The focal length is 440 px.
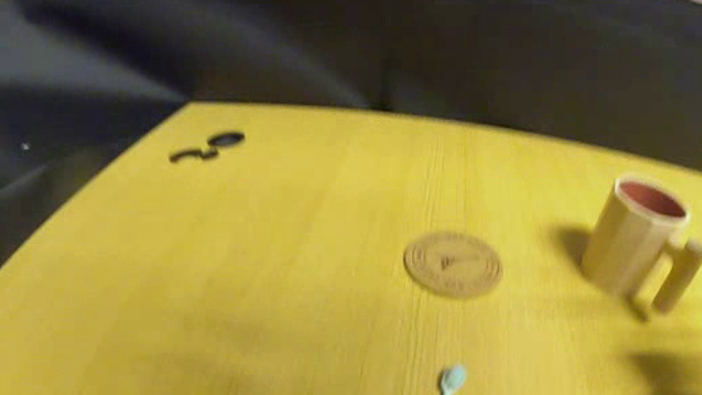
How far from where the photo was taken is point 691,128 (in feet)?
1.74

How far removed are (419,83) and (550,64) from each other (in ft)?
0.62

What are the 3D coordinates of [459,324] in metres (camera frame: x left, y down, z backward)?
(-0.085, 0.113, -0.322)

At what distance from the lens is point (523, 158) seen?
1.924ft

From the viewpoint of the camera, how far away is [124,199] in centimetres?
46.9

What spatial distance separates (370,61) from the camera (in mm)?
601

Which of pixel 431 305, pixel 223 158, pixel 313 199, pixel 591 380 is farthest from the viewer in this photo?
pixel 223 158

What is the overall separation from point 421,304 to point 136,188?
37.2 centimetres

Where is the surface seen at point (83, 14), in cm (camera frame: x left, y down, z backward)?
(40.5, -33.1, -51.3)

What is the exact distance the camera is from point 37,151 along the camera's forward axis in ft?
1.93

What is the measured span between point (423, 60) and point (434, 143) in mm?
138

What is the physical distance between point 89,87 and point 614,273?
75.7cm

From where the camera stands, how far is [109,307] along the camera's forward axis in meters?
0.33

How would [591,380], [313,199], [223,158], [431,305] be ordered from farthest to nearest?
[223,158] > [313,199] > [431,305] > [591,380]

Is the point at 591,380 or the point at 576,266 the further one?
the point at 576,266

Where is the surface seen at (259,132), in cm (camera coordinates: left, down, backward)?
(13.5, -11.0, -62.6)

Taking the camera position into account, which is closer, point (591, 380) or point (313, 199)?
point (591, 380)

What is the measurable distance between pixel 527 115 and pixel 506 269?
1.124 ft

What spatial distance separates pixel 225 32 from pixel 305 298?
0.46 m

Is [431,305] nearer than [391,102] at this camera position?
Yes

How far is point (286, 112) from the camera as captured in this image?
69.6 cm

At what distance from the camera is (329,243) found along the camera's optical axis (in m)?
0.41

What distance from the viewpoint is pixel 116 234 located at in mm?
412
